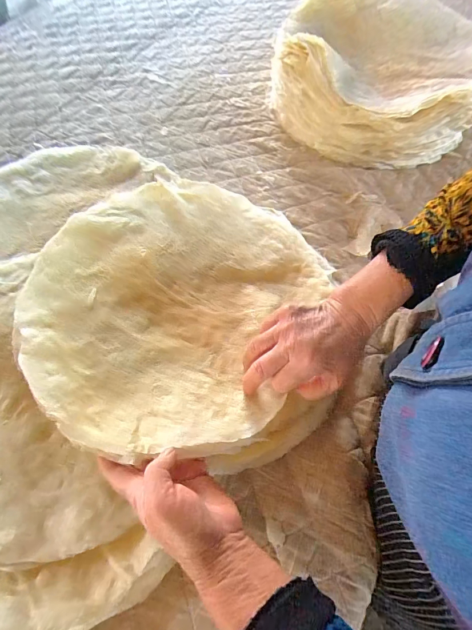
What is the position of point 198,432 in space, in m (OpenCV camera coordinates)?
(-0.035, 0.111, 0.306)

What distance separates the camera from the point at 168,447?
0.960ft

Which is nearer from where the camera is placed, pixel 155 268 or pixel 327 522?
pixel 327 522

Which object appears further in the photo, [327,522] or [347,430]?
[347,430]

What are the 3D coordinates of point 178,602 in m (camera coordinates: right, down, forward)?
(-0.053, 0.264, 0.299)

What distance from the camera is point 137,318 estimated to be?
379 mm

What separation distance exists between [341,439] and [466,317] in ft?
0.669

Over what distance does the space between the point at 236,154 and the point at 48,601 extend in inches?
24.95

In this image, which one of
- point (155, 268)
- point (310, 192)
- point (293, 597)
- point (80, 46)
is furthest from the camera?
point (80, 46)

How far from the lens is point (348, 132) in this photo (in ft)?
1.771

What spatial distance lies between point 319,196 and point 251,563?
504 mm

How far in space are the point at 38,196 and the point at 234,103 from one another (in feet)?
1.318

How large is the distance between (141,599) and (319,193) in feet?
1.879

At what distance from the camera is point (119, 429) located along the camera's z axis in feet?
1.013

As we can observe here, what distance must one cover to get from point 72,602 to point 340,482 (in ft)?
0.875

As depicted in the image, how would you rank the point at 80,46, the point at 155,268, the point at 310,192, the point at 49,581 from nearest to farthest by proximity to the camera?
the point at 49,581 → the point at 155,268 → the point at 310,192 → the point at 80,46

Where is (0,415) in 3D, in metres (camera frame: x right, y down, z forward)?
(-0.255, 0.109, 0.351)

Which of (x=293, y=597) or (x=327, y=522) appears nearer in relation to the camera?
(x=293, y=597)

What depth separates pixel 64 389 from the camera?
31.8 centimetres

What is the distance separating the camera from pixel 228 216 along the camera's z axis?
0.466 meters

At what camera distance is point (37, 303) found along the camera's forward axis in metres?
0.357

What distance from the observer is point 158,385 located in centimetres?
34.2

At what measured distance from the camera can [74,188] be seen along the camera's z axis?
51.2 centimetres
